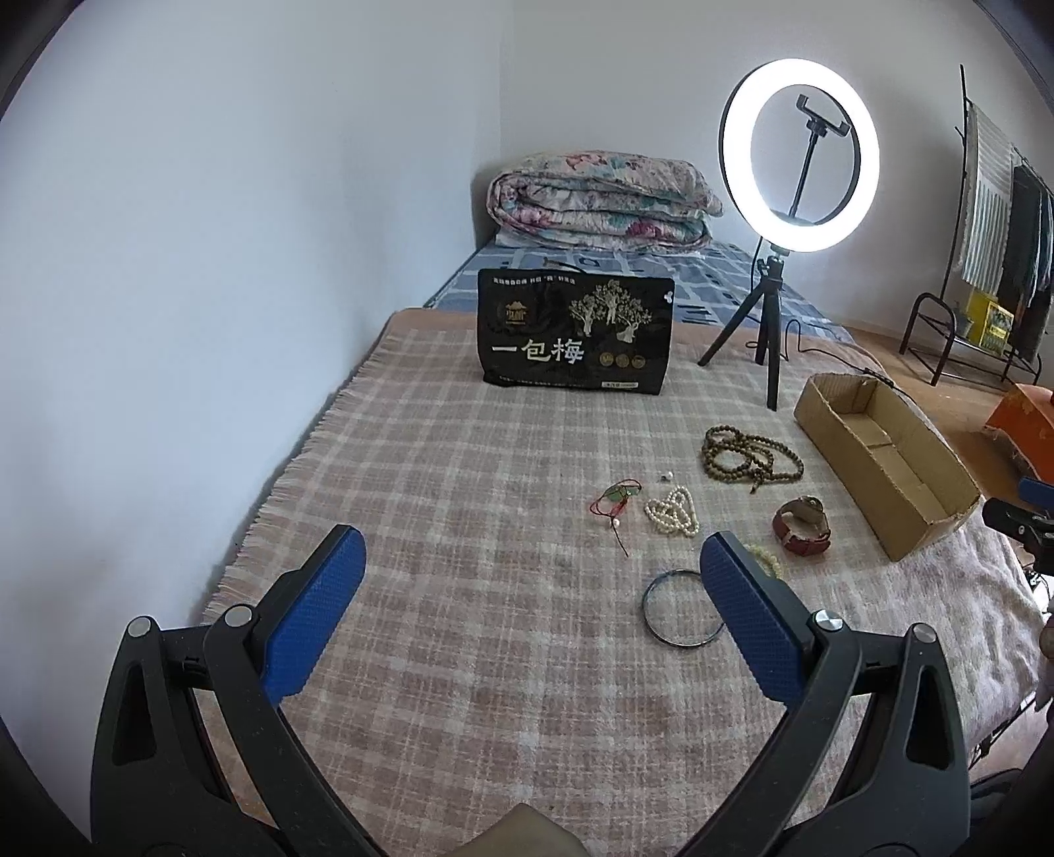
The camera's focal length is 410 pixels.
Between the brown leather watch at (801,525) and the black snack bag at (577,337), which is tinier in actual size?
the brown leather watch

To get the tripod at (772,306) over to the black snack bag at (577,337), would it have to go right or left in the image?
left

the move from the black snack bag at (577,337) to the brown leather watch at (801,525) in camera left/right, up/down, forward/back? No need to be exact.
right by 21 centimeters / down by 20 centimeters / back by 17 centimeters

On screen, is the tripod at (772,306) positioned down or up compared with the brown leather watch at (801,525)?
up

